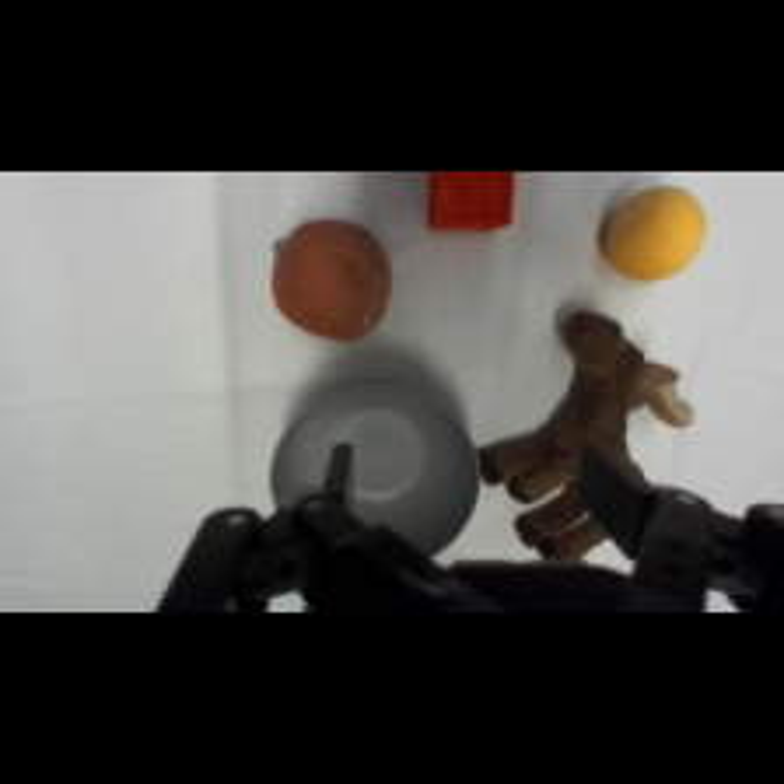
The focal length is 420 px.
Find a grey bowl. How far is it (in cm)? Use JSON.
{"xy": [414, 470], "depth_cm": 41.3}
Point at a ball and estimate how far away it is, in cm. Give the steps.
Position in the image: (659, 232)
Edges: (625, 203), (687, 265)
Size in the image = sqrt((687 - 625)^2 + (265 - 203)^2) = 88 px
Physical size ≈ 6.6 cm
Depth = focal length * physical size / size in the image = 420 * 6.6 / 88 = 31.5 cm
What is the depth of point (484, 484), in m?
0.42
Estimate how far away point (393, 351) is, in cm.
38.4
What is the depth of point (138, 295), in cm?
36.7
